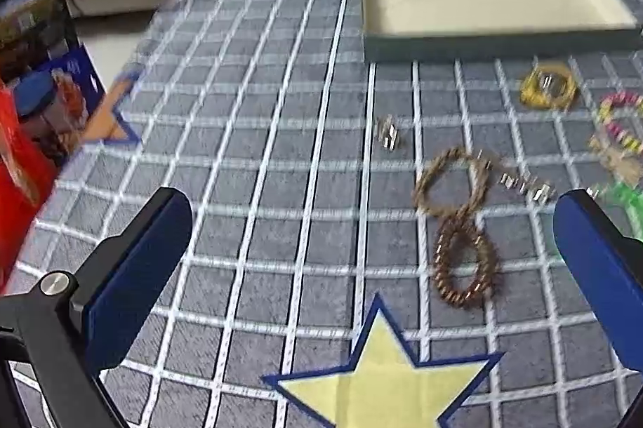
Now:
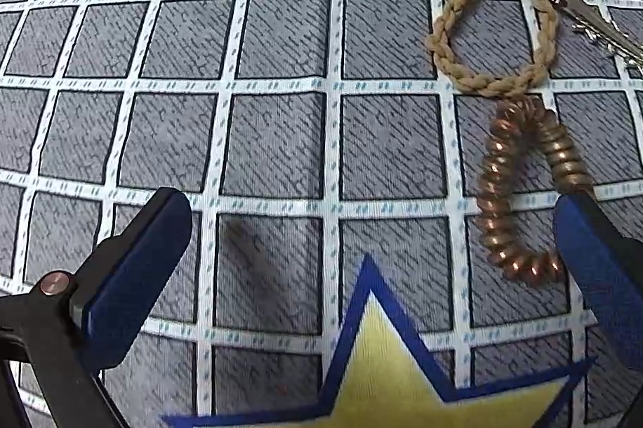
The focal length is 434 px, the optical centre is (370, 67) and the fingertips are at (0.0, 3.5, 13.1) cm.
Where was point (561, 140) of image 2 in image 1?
[483, 239]
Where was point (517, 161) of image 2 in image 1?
[458, 250]
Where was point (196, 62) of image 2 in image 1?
[290, 201]
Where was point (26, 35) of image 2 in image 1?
[176, 178]
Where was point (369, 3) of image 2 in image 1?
[383, 174]
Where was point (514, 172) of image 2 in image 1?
[455, 255]
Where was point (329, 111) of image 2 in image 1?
[360, 225]
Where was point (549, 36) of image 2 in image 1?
[480, 186]
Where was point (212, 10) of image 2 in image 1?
[297, 175]
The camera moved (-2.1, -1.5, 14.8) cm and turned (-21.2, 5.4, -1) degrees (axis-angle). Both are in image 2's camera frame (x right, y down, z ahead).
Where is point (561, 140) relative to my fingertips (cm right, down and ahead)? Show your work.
In image 1: (483, 239)
Lens distortion: significant, but it mostly cancels in the depth
With the camera's turn undone = (483, 239) rotated by (21.2, -5.4, 1) degrees = (432, 70)
Disparity in x = 432 - 561 = -129 px
Pixels from centre = 432 - 370 = 62 px
Depth = (focal length * move right - pixels from centre * move ahead) / disparity = (434 * (-2.1) - 62 * 14.8) / (-129) = (-911.4 - 917.6) / (-129) = -1829 / (-129) = 14.2 cm
Right of the camera ≈ 6.8 cm
Down from the camera ≈ 2.6 cm
Offset = (right, down, depth) - fingertips = (6.8, 2.6, 14.2) - (0.0, 3.5, 13.1) = (6.8, -0.9, 1.1) cm
Between the fingers? no
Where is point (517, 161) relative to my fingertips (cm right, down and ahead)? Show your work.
In image 1: (458, 250)
Lens distortion: significant, but it mostly cancels in the depth
With the camera's turn undone = (458, 250) rotated by (21.2, -5.4, 1) degrees = (409, 79)
Disparity in x = 409 - 517 = -108 px
Pixels from centre = 409 - 370 = 39 px
Depth = (focal length * move right - pixels from centre * move ahead) / disparity = (434 * (-2.1) - 39 * 14.8) / (-108) = (-911.4 - 577.2) / (-108) = -1488.6 / (-108) = 13.8 cm
Right of the camera ≈ 5.0 cm
Down from the camera ≈ 3.2 cm
Offset = (right, down, depth) - fingertips = (5.0, 3.2, 13.8) - (0.0, 3.5, 13.1) = (5.0, -0.3, 0.7) cm
Between the fingers? maybe
